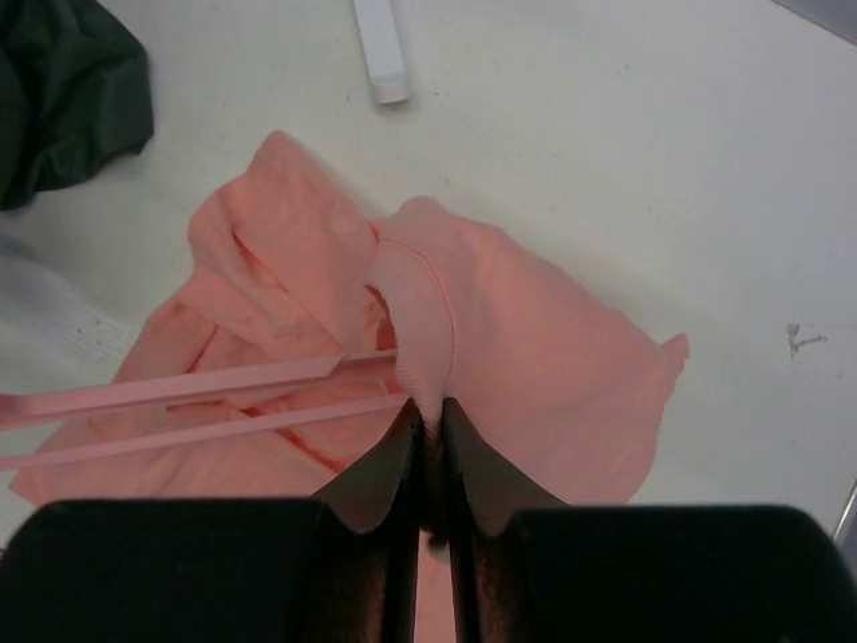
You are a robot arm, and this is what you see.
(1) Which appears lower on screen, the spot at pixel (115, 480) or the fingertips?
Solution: The spot at pixel (115, 480) is lower in the image.
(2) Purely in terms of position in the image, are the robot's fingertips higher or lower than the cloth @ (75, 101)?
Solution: The robot's fingertips are lower in the image.
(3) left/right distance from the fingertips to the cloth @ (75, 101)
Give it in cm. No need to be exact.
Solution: It's 28 cm to the left.
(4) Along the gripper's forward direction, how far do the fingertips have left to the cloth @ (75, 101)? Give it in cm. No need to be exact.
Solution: Close to 31 cm.
